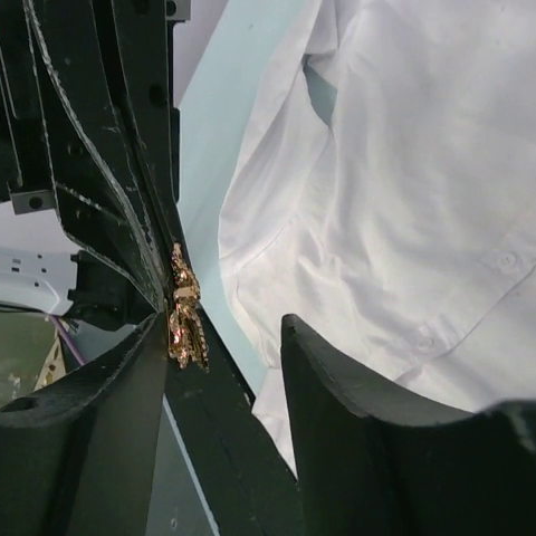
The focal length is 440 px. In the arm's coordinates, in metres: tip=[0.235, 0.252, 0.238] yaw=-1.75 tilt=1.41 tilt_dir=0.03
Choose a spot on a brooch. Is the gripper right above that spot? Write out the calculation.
Brooch: pixel (183, 314)
Spot straight below the gripper: (491, 384)
Offset right in the image: about -0.013 m
Offset up in the image: about 0.004 m
Image right, in the arm's axes = (cos(yaw), sin(yaw)) = (cos(-1.75), sin(-1.75)) = (-0.178, -0.984)
Image up, in the arm's axes = (-sin(yaw), cos(yaw)) = (0.984, -0.178)
Move = offset right * image right + offset up * image up = -0.013 * (-0.178, -0.984) + 0.004 * (0.984, -0.178) = (0.006, 0.012) m
New position = tip + move = (0.235, 0.252) + (0.006, 0.012) = (0.241, 0.264) m
Length of the move = sqrt(0.006^2 + 0.012^2) = 0.013 m
Lined up (within 0.02 m)? 0.013 < 0.02, so yes
